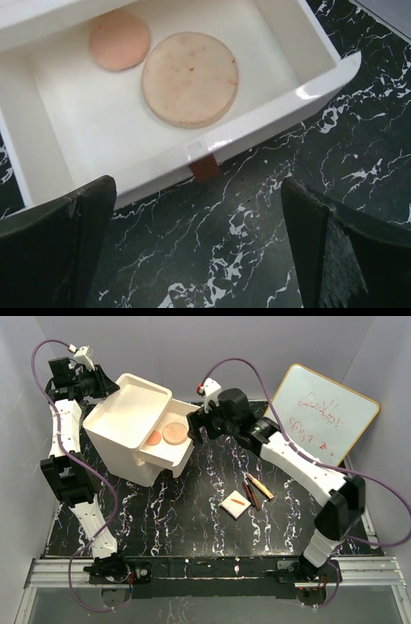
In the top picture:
Operator: With respect to the gripper, is the open drawer at (264, 117) located on the left or on the right?
Robot: Going by the photo, right.
Operator: How far in front of the end effector tip, along its axis, is the open drawer at (264, 117), in millimeters?
Robot: Approx. 63 mm.
